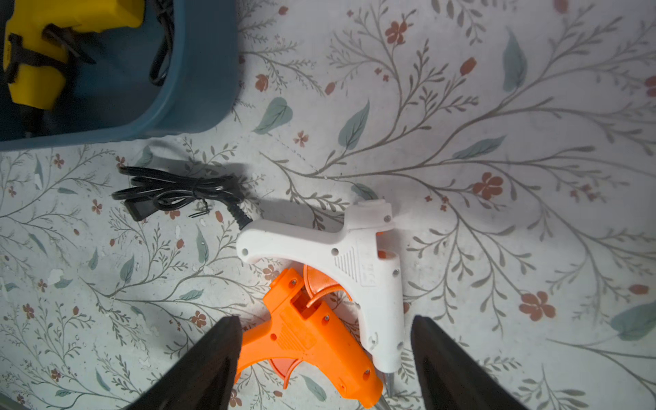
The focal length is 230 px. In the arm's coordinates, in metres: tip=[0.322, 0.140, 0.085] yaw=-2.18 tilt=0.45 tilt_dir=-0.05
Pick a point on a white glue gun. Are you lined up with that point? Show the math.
White glue gun: at (363, 268)
Spot straight below the gripper: (347, 277)
Gap right in the image: about 0.010 m
Gap up in the image: about 0.006 m
Image right, in the arm's axes = (cos(yaw), sin(yaw)) = (cos(-2.18), sin(-2.18)) = (-0.572, -0.820)
Image up, in the arm's axes = (-sin(yaw), cos(yaw)) = (0.820, -0.572)
Move = gap right * image right + gap up * image up = 0.010 * (-0.572, -0.820) + 0.006 * (0.820, -0.572) = (-0.001, -0.012) m
New position = tip + move = (0.322, 0.140) + (-0.001, -0.012) = (0.321, 0.128) m
Length of the move = sqrt((-0.001)^2 + (-0.012)^2) = 0.012 m
Lined up (within 0.02 m)? 0.012 < 0.02, so yes
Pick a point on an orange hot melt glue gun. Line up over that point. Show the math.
Orange hot melt glue gun: at (304, 333)
Spot straight below the gripper: (347, 277)
Gap right in the image: about -0.030 m
Gap up in the image: about -0.043 m
Image right, in the arm's axes = (cos(yaw), sin(yaw)) = (cos(-2.18), sin(-2.18)) = (-0.572, -0.820)
Image up, in the arm's axes = (-sin(yaw), cos(yaw)) = (0.820, -0.572)
Move = gap right * image right + gap up * image up = -0.030 * (-0.572, -0.820) + (-0.043) * (0.820, -0.572) = (-0.018, 0.049) m
New position = tip + move = (0.322, 0.140) + (-0.018, 0.049) = (0.304, 0.189) m
Length of the move = sqrt((-0.018)^2 + 0.049^2) = 0.052 m
Already lined up (within 0.02 m)? 0.052 >= 0.02, so no
